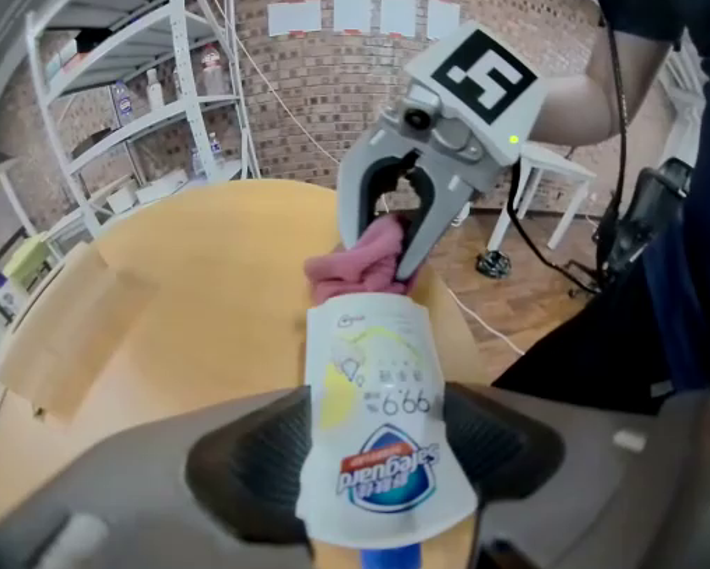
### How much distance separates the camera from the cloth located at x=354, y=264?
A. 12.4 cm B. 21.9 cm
A.

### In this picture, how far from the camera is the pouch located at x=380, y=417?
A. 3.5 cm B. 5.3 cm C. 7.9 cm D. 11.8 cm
C.

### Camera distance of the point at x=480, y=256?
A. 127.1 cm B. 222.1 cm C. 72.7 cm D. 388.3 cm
A.

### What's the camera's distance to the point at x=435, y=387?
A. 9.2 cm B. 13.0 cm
A.

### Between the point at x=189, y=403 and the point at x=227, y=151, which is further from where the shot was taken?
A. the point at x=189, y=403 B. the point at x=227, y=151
B.

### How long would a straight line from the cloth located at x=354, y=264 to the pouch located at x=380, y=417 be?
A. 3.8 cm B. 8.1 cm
B.

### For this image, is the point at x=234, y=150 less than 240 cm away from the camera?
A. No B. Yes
B.

